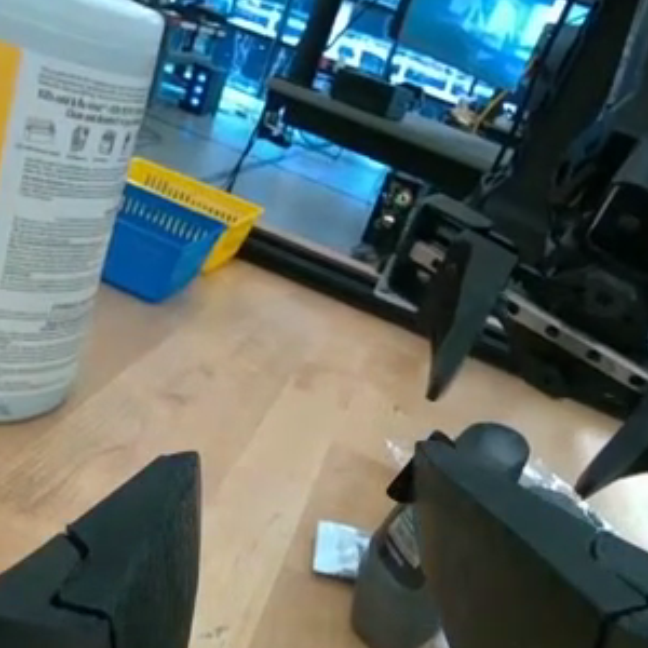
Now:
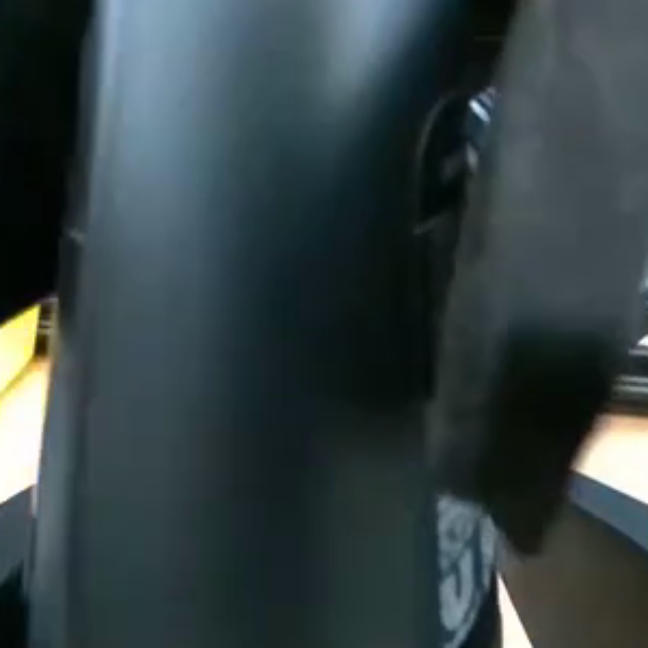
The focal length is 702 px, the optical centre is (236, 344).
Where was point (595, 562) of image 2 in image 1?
on the gripper
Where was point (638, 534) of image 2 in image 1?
on the gripper
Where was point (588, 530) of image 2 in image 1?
on the gripper
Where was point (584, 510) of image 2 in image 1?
on the gripper
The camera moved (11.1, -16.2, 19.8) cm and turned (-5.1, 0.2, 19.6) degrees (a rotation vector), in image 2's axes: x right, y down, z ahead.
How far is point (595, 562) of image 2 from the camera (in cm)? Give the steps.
Match in image 1: it moves with the camera, so can't triangulate
Depth ≈ 7.8 cm
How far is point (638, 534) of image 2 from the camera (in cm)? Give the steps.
Match in image 1: it moves with the camera, so can't triangulate
Depth ≈ 7.3 cm
